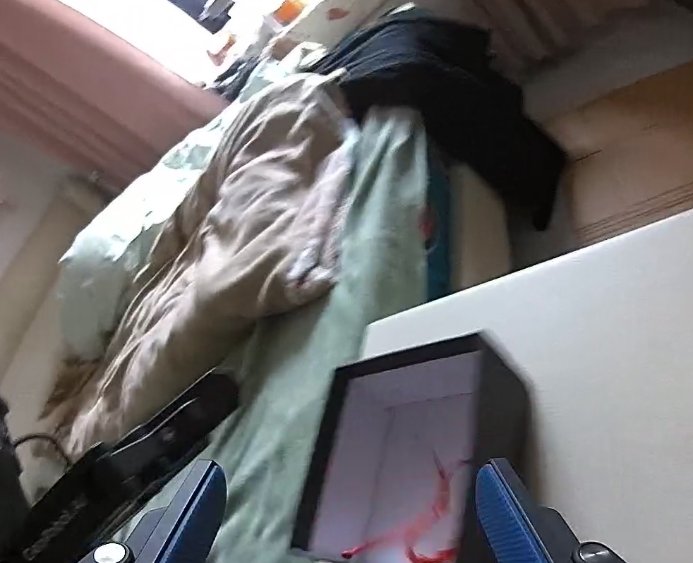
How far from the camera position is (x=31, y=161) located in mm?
2027

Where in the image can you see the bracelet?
(431, 523)

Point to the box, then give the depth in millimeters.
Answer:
[497,419], 179 millimeters

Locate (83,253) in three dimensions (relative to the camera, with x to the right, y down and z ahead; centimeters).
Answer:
(-80.4, -11.6, 116.8)

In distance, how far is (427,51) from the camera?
2.762ft

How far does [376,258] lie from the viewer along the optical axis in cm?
44.8

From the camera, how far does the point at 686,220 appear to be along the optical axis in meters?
0.193

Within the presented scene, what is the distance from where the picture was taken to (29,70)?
1.457 meters

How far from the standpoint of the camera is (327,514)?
0.697 feet

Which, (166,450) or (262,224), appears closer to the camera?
(166,450)

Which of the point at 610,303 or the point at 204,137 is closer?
the point at 610,303

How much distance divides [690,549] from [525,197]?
846 millimetres

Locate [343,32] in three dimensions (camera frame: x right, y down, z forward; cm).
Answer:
(-1.3, -92.8, 141.8)

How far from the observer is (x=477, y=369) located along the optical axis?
0.589 feet

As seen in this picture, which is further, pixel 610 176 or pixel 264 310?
pixel 610 176

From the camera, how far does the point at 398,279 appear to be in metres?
0.450

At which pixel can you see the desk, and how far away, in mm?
(589, 307), 216 mm

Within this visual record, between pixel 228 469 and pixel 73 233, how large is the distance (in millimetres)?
2281

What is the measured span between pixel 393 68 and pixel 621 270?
0.599 metres

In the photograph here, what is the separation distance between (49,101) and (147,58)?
0.601 meters
